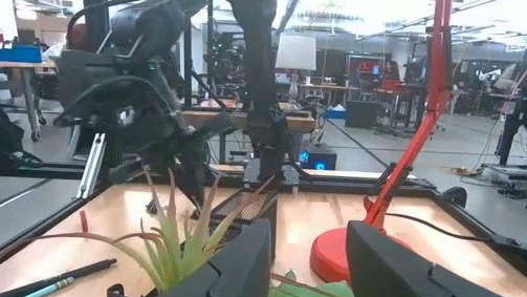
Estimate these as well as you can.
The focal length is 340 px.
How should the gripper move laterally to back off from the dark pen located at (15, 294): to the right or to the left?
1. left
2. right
2
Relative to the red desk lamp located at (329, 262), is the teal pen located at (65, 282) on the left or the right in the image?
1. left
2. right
1
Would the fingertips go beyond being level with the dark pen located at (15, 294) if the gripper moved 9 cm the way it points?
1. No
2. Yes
1
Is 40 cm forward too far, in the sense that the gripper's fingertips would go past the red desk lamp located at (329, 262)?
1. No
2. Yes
2
